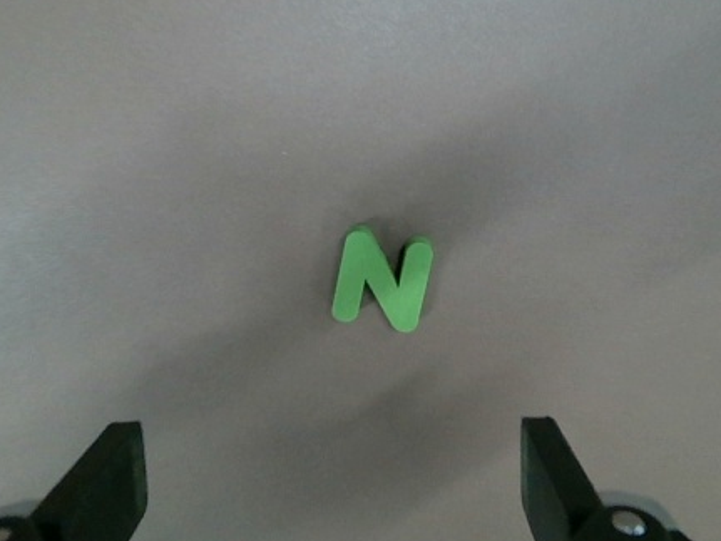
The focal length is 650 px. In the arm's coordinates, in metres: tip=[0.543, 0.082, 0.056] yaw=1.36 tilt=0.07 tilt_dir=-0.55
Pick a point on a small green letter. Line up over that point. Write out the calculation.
Small green letter: at (363, 267)
Spot straight below the gripper: (347, 333)
Error right in the picture ≈ 0.006 m
Error up in the picture ≈ 0.025 m
Picture right, in the arm's axes = (cos(yaw), sin(yaw)) = (cos(1.36), sin(1.36)) = (0.209, 0.978)
Picture up, in the arm's axes = (-sin(yaw), cos(yaw)) = (-0.978, 0.209)
Move = error right × picture right + error up × picture up = 0.006 × (0.209, 0.978) + 0.025 × (-0.978, 0.209) = (-0.023, 0.011) m
New position = tip + move = (0.543, 0.082) + (-0.023, 0.011) = (0.520, 0.093) m
Length of the move = √((-0.023)² + 0.011²) = 0.025 m
Already lined up (within 0.02 m)? 0.025 ≥ 0.02, so no
